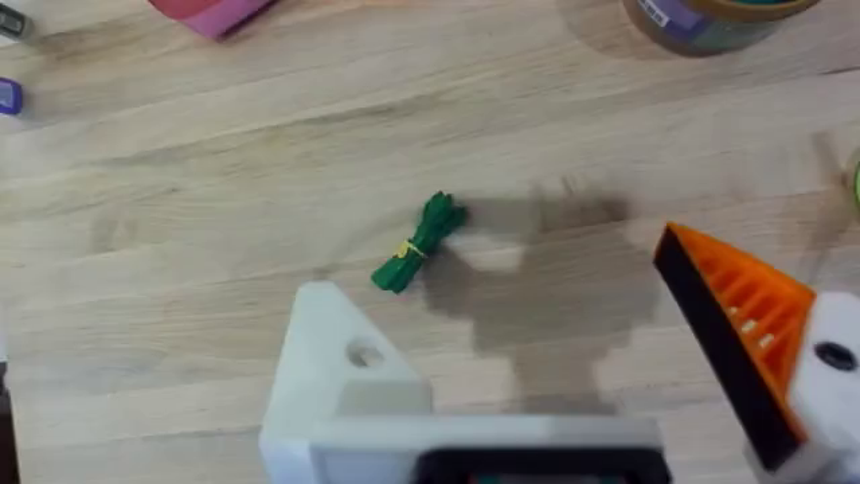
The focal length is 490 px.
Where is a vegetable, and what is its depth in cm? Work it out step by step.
Pixel: (418, 242)
Edges: (377, 287), (454, 201)
Size in the image = √((454 − 377)² + (287 − 201)²) = 115 px
Real size ≈ 10.3 cm
Distance from the camera = focal length × real size ÷ size in the image = 490 × 10.3 ÷ 115 = 43.9 cm
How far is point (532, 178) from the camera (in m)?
0.439
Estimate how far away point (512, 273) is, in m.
0.431
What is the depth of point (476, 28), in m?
0.465
